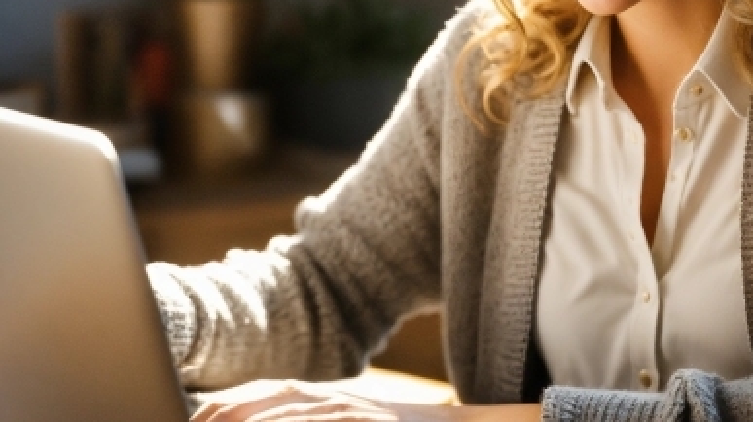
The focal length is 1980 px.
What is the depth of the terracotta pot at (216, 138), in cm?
302.3
